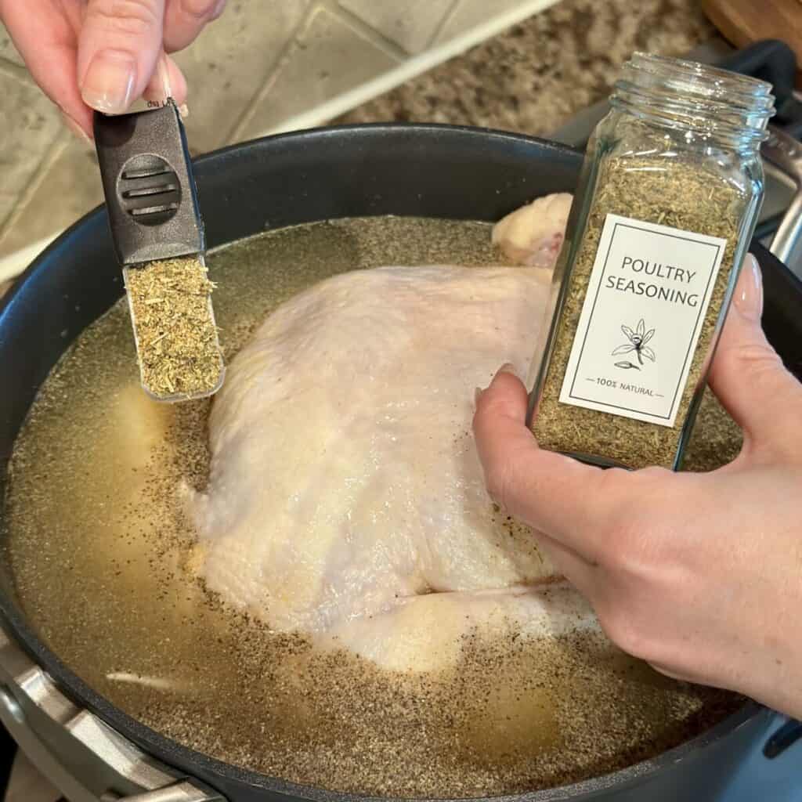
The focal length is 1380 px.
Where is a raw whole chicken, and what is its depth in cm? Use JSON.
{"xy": [375, 467], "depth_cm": 44.9}
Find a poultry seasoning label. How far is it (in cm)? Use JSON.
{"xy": [641, 320], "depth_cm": 36.8}
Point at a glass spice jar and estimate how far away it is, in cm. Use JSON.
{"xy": [652, 261], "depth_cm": 36.4}
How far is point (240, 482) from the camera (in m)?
0.456
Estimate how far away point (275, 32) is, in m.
0.582
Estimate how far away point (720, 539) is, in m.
0.338
